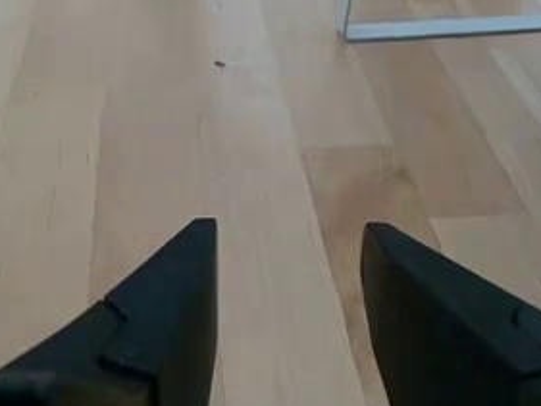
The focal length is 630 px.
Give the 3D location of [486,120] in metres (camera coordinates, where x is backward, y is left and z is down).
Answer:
(-0.321, -0.109, -0.042)

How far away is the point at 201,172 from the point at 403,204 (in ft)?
0.29

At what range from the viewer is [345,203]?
272mm

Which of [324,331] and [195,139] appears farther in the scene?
[195,139]

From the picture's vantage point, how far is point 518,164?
0.982 ft

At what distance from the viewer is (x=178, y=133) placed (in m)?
0.29

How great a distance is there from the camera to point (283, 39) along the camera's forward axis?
0.36 metres

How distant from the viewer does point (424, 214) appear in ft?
0.89

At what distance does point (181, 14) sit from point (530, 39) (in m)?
0.21

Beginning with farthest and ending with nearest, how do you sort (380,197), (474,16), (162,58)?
(474,16), (162,58), (380,197)

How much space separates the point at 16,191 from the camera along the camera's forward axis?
26.1 centimetres

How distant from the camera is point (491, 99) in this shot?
333mm

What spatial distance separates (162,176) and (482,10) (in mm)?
248

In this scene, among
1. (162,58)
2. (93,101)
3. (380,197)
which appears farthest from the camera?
(162,58)

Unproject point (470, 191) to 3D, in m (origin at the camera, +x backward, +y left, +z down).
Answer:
(-0.284, -0.089, -0.006)

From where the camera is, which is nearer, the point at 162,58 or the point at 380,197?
the point at 380,197

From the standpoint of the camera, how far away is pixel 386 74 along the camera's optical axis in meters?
0.34

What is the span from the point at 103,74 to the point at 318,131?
0.385 ft

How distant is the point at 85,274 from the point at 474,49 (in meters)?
0.26

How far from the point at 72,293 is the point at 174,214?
0.05 meters

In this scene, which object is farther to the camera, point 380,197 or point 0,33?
point 0,33

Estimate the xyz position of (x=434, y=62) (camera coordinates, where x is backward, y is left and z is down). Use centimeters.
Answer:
(-35.2, -9.2, -7.9)

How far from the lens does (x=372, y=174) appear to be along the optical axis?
0.29 metres
